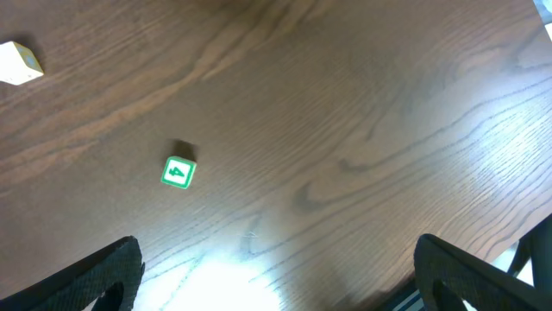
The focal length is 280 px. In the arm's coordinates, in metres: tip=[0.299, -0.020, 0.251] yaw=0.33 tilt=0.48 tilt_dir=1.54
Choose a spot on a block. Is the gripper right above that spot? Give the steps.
Block: pixel (20, 67)
Spot straight below the gripper: (237, 185)
Offset right in the image ≈ -0.221 m
Offset up in the image ≈ 0.123 m
Image right, in the arm's axes = (cos(yaw), sin(yaw)) = (cos(0.33), sin(0.33)) = (0.946, 0.324)
Image up, in the arm's axes = (-sin(yaw), cos(yaw)) = (-0.324, 0.946)
Move = offset right × image right + offset up × image up = -0.221 × (0.946, 0.324) + 0.123 × (-0.324, 0.946) = (-0.249, 0.045) m
Goal = tip + move = (0.299, -0.020) + (-0.249, 0.045) = (0.050, 0.025) m
Length of the move = √((-0.249)² + 0.045²) = 0.253 m
Lined up (within 0.02 m)? 0.253 ≥ 0.02, so no
